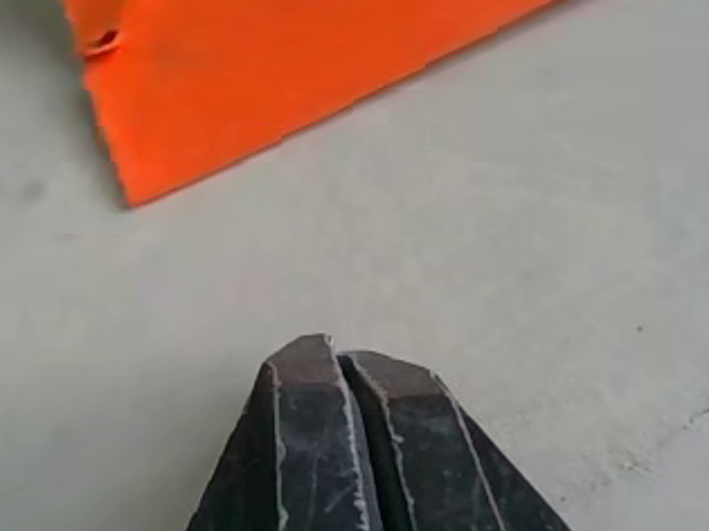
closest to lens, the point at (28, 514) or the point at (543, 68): point at (28, 514)
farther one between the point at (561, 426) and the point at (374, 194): point at (374, 194)
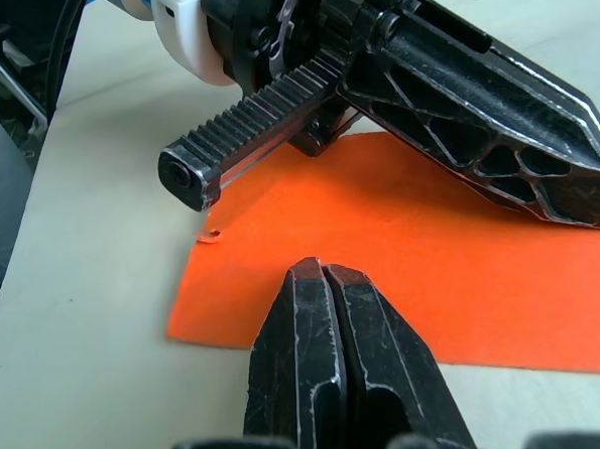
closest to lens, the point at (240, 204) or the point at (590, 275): point at (590, 275)
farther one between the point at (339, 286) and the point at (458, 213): point at (458, 213)
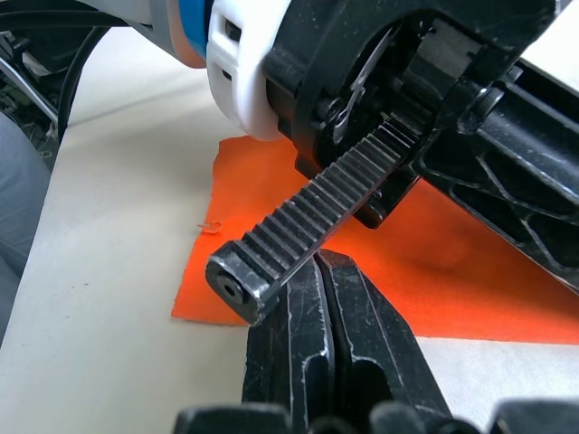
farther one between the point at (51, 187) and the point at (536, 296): point at (51, 187)
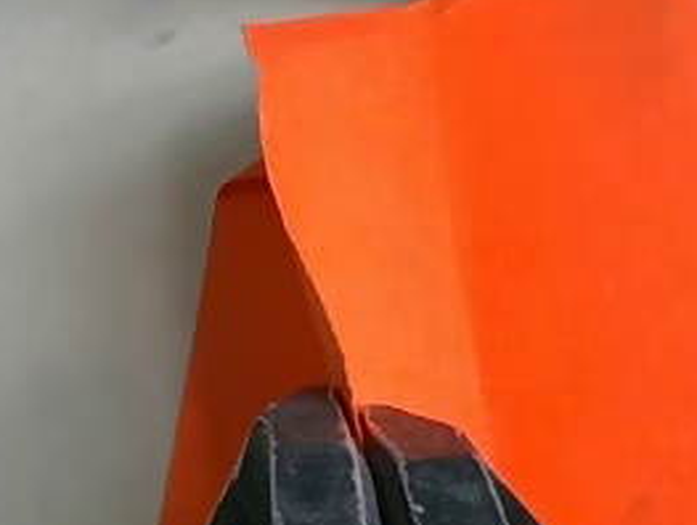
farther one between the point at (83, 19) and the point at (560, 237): point at (83, 19)
